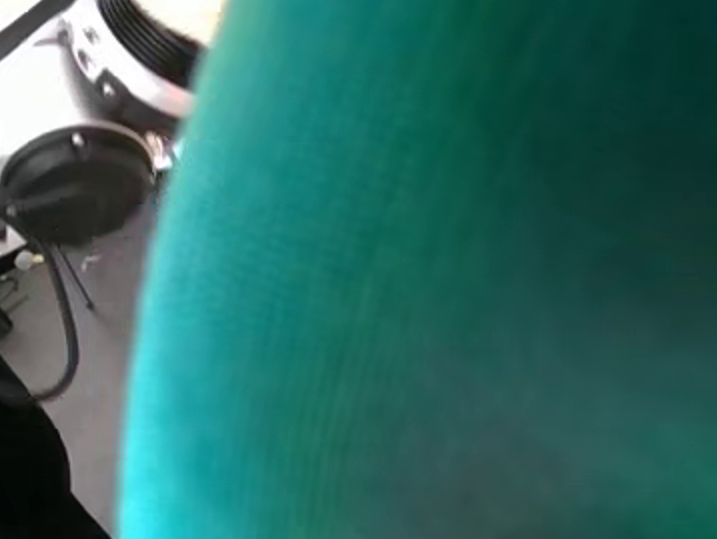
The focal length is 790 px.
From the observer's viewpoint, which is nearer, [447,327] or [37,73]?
[447,327]

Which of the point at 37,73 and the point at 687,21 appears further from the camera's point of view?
the point at 37,73

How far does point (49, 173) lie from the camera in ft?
1.03

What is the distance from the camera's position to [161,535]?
5.6 centimetres

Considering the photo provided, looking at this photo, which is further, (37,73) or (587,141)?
(37,73)

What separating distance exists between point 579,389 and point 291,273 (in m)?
0.02

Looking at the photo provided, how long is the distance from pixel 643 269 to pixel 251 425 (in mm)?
28

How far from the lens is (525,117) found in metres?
0.05

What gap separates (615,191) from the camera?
52mm

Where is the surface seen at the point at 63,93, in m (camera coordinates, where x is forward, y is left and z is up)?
(0.314, 0.120, 0.072)

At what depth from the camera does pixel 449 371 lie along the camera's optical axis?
0.06m

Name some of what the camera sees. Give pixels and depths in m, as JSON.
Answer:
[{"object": "teal strap", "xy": [545, 219], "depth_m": 0.053}]

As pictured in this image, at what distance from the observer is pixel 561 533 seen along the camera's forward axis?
0.06 metres

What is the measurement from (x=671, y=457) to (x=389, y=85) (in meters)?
0.03

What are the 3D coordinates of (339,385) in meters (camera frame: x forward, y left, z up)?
(0.052, 0.001, -0.008)

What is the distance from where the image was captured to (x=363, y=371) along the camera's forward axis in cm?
5.3

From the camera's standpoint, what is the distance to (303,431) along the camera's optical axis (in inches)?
2.05
